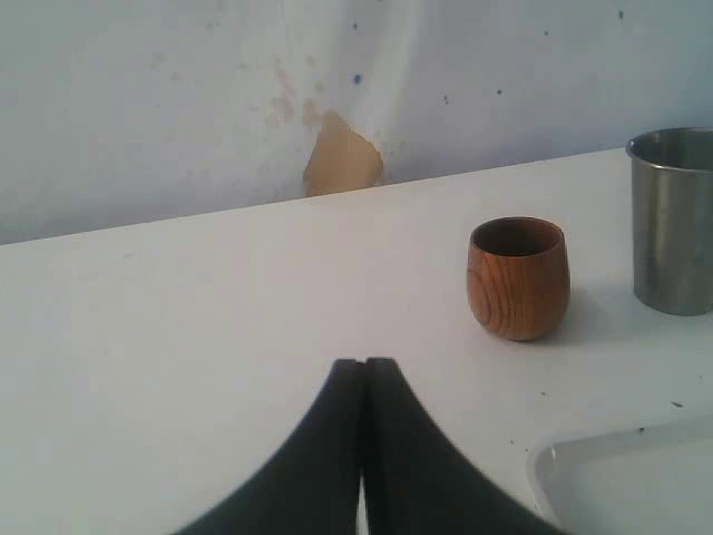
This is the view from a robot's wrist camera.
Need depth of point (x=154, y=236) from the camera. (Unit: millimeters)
It's 689 millimeters away.
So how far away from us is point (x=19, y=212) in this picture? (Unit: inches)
Close to 29.7 inches.
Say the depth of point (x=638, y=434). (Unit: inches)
Looks like 12.5 inches.
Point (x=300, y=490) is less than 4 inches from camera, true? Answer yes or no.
Yes
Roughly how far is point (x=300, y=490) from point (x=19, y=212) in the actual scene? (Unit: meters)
Somewhere around 0.823 meters.
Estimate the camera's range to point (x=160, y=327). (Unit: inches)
19.8 inches from the camera.
